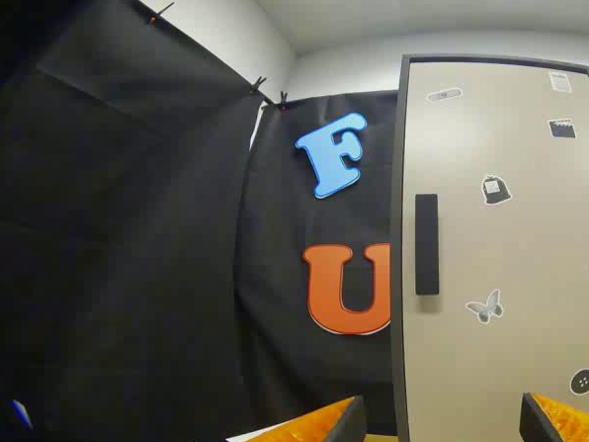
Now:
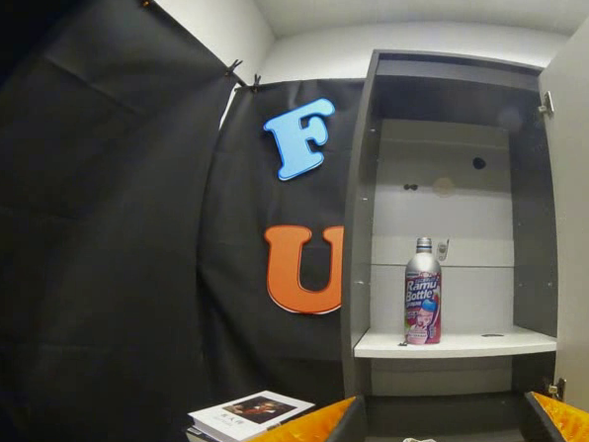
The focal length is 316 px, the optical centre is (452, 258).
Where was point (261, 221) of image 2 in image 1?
[299, 241]
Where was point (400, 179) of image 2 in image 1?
hidden
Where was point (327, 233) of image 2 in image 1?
[369, 252]
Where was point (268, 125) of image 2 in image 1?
[300, 142]
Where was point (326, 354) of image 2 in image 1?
[375, 376]
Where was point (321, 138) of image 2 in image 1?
[356, 154]
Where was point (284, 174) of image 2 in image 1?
[320, 192]
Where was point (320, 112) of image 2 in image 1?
[352, 126]
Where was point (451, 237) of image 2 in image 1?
hidden
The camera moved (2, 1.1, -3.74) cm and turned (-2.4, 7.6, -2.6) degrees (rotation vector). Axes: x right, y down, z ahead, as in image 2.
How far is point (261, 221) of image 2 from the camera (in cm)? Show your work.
In image 1: (299, 241)
Lens distortion: too large to triangulate
Estimated depth ≈ 85.6 cm
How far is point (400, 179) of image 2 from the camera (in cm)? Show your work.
In image 1: hidden, so can't triangulate
Estimated depth ≈ 73.2 cm
